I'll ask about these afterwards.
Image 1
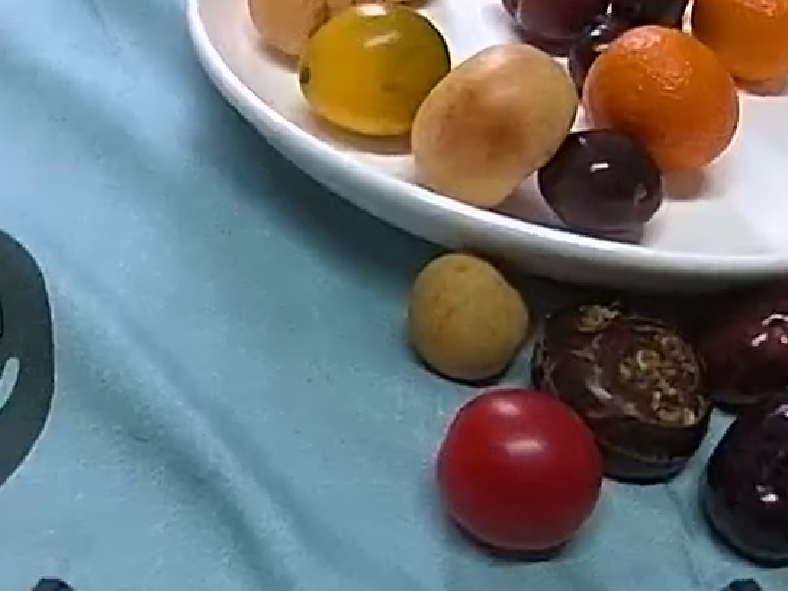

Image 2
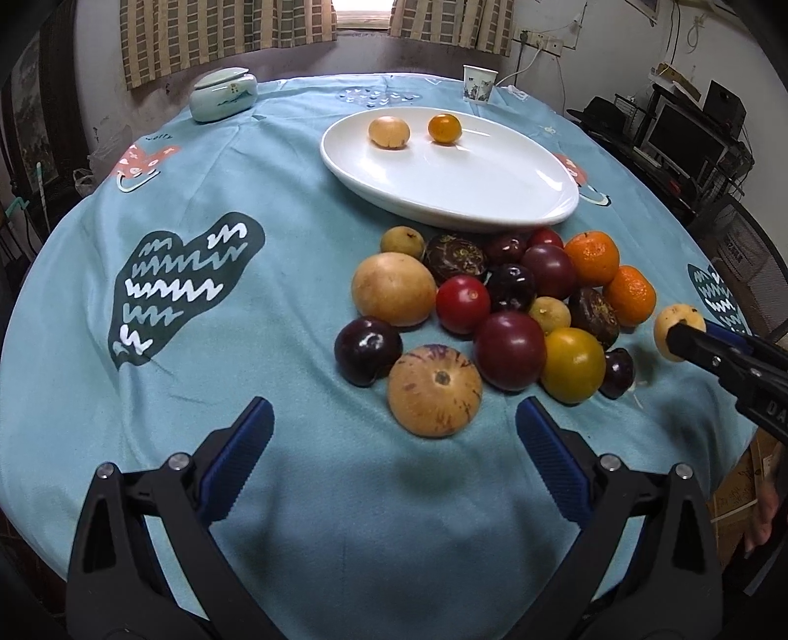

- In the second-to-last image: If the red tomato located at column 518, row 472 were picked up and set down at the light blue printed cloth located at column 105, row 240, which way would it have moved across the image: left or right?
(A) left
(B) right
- A
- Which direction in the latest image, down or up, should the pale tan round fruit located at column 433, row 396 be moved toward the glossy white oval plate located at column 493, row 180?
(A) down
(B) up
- B
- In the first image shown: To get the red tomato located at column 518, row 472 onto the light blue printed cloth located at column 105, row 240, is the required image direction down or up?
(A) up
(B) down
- A
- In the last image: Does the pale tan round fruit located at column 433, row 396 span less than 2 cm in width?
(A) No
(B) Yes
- A
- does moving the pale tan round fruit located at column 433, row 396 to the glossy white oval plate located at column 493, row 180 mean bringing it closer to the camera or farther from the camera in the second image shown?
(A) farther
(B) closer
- A
